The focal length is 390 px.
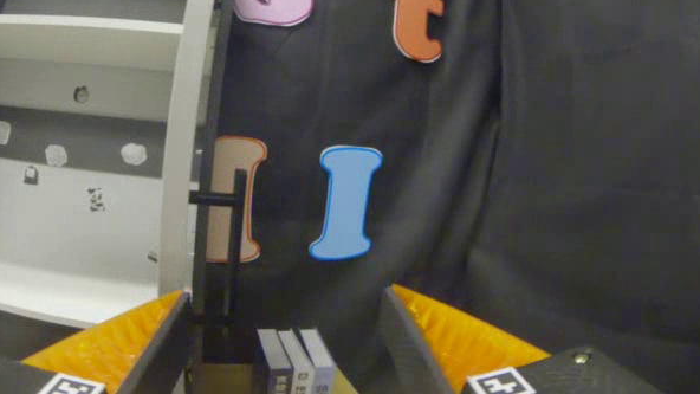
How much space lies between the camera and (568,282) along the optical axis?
774 millimetres

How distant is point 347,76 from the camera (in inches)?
32.88

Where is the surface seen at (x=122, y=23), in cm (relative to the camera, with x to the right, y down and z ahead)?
(-29.0, -25.0, 37.4)

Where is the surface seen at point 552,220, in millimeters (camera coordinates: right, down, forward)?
(497, 83, 835)

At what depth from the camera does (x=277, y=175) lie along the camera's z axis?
0.822m

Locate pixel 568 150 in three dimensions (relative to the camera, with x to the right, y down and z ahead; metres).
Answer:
(0.539, -0.101, 0.815)

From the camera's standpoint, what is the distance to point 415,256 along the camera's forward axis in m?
0.962

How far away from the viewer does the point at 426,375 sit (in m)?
0.101

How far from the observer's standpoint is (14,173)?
1.776ft

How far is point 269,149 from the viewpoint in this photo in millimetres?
807

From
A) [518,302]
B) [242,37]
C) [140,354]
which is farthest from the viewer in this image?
[518,302]

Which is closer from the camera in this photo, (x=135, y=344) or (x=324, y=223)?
(x=135, y=344)

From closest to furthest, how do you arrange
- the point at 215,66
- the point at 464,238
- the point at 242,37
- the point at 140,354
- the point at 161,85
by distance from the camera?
the point at 140,354 < the point at 215,66 < the point at 161,85 < the point at 242,37 < the point at 464,238

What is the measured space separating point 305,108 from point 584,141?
675 millimetres

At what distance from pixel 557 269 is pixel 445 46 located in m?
0.709

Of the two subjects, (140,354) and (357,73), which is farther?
(357,73)

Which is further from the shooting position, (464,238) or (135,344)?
(464,238)

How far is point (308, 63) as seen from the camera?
802 millimetres

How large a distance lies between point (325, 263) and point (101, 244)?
0.519 metres

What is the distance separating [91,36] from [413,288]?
961 millimetres

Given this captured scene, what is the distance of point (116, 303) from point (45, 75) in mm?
525

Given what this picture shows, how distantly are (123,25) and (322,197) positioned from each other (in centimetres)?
59.9

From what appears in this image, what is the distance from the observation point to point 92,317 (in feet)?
1.477
